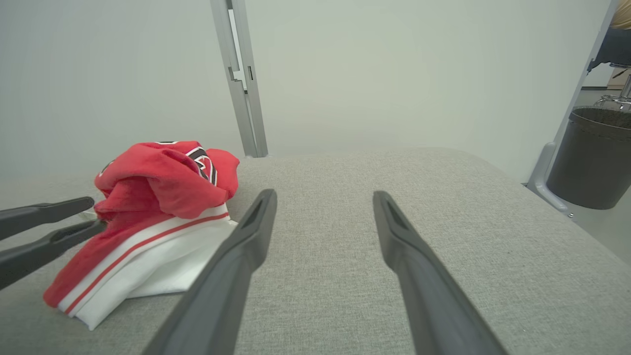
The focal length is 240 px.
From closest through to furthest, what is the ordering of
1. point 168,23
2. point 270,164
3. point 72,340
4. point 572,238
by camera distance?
point 72,340, point 572,238, point 270,164, point 168,23

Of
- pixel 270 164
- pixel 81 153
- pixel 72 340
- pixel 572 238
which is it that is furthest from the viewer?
pixel 81 153

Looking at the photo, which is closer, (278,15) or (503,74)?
(278,15)

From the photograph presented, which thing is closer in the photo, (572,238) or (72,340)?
(72,340)

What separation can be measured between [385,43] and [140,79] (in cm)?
66.5

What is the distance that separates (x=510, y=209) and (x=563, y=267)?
90 mm

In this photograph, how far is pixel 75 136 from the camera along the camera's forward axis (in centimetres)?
71.8

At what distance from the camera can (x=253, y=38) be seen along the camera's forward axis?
61.5 cm

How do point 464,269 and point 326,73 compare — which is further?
point 326,73

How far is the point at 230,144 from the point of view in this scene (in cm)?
75.2

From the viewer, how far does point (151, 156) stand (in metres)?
0.18

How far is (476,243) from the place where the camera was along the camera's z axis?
25.2cm

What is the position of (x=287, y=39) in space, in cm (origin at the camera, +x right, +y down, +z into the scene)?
(-7.4, -35.1, 61.7)

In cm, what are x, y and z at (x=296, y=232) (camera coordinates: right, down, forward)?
(-2.2, 6.3, 27.3)

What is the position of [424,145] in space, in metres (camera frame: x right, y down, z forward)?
(0.347, -0.100, 0.776)

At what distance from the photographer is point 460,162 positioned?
41.6cm

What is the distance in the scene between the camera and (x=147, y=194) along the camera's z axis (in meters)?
0.19

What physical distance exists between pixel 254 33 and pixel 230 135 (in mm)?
290

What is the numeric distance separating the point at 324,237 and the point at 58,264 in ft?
0.93

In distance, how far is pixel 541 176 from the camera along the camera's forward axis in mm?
833

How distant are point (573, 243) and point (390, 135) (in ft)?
1.80

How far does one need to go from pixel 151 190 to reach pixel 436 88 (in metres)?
0.73

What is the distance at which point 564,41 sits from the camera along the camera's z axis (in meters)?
0.63
